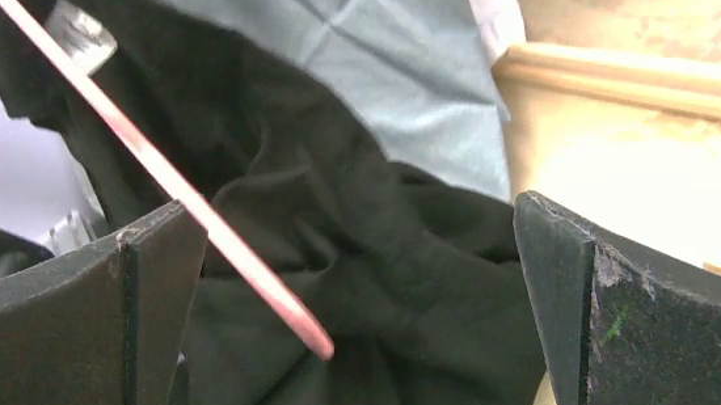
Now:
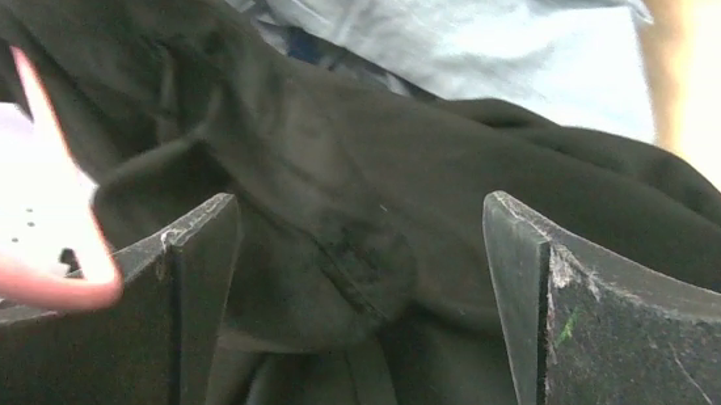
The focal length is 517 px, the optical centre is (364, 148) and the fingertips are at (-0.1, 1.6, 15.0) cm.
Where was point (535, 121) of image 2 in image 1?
[433, 181]
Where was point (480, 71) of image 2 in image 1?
[387, 140]
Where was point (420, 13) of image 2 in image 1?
[342, 88]
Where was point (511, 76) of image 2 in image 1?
[410, 147]
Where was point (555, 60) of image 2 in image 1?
[442, 139]
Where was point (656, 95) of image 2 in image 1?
[511, 172]
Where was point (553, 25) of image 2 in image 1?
[443, 112]
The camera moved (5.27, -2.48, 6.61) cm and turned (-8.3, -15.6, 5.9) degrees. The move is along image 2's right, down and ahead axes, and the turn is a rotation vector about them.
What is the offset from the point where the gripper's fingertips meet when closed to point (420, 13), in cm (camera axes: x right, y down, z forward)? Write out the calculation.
In image 1: (342, 88)
Lens distortion: small
With the camera's turn undone = (342, 88) rotated by (8.3, 15.6, -5.9) degrees = (476, 3)
Parallax in x = 476 − 420 = 56 px
Pixels from centre = 476 − 364 = 112 px
Depth = (focal length × move right − pixels from centre × move ahead) / parallax = (517 × 5.27 − 112 × 6.61) / 56 = (2724.59 − 740.32) / 56 = 1984.27 / 56 = 35.4 cm
Right of the camera = (x − centre x) × depth / focal length = (420 − 364) × 35.4 / 517 = 3.8 cm
Down from the camera = (y − centre y) × depth / focal length = (13 − 148) × 35.4 / 517 = -9.2 cm
From the fingertips = (right, down, depth) − fingertips = (3.8, -9.2, 35.4) − (-0.1, 1.6, 15.0) = (3.9, -10.8, 20.4) cm
Would the fingertips close on that exact spot? no
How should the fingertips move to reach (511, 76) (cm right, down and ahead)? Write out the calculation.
In image 1: (410, 147)
Lens distortion: small
With the camera's turn undone = (410, 147) rotated by (8.3, 15.6, -5.9) degrees = (556, 56)
Parallax in x = 556 − 511 = 45 px
Pixels from centre = 556 − 364 = 192 px
Depth = (focal length × move right − pixels from centre × move ahead) / parallax = (517 × 5.27 − 192 × 6.61) / 45 = (2724.59 − 1269.12) / 45 = 1455.47 / 45 = 32.3 cm
Right of the camera = (x − centre x) × depth / focal length = (511 − 364) × 32.3 / 517 = 9.2 cm
Down from the camera = (y − centre y) × depth / focal length = (76 − 148) × 32.3 / 517 = -4.5 cm
From the fingertips = (right, down, depth) − fingertips = (9.2, -4.5, 32.3) − (-0.1, 1.6, 15.0) = (9.3, -6.1, 17.3) cm
Would the fingertips close on that exact spot? no
